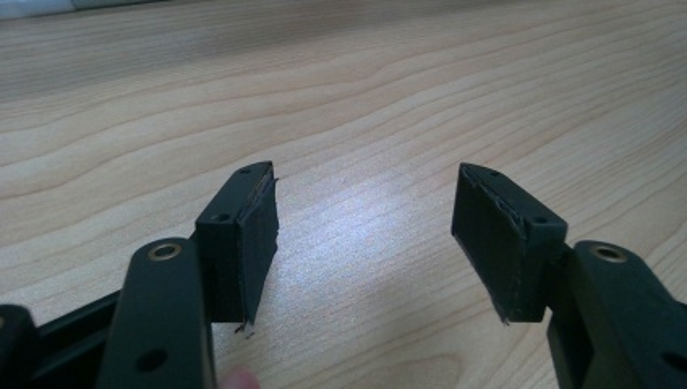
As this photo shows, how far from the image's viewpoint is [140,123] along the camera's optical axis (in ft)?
0.440

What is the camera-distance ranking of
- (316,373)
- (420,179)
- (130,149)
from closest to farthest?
(316,373), (130,149), (420,179)

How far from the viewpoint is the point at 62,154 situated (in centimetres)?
12.2

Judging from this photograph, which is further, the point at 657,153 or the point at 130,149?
the point at 657,153

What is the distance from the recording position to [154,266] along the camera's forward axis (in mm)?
67

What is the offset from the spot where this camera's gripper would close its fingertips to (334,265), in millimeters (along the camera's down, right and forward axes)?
(29, -8, 16)

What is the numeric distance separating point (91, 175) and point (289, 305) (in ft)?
0.267

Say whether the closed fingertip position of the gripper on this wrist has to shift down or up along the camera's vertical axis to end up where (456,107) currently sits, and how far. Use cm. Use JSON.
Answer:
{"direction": "up", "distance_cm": 3.9}

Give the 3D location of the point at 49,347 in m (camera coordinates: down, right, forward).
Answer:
(0.027, -0.051, 0.061)

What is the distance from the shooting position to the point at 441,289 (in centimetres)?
12.8

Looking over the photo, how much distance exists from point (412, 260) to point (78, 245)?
0.111 metres

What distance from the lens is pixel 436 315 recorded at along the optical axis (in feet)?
0.403

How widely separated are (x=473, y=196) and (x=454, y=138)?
0.079 m

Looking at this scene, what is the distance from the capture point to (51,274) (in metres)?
0.103

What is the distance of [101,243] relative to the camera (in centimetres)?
11.0

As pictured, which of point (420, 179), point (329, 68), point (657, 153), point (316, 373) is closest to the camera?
point (316, 373)

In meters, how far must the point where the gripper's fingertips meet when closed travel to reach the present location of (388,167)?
0.045

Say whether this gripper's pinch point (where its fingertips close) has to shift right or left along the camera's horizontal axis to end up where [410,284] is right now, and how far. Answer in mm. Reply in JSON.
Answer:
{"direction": "right", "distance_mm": 19}

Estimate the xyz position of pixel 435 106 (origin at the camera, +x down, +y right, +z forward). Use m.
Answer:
(-0.044, 0.045, 0.175)

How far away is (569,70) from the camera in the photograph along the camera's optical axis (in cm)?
21.6

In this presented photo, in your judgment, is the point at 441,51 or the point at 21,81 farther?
the point at 441,51

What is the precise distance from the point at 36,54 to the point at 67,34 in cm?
1.5

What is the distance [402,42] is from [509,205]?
14.3 centimetres

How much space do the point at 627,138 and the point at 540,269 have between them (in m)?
0.175

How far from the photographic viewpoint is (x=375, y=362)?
111 millimetres

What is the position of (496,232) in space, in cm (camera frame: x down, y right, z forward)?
(0.9, 3.6, 8.3)

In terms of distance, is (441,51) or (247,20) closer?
(247,20)
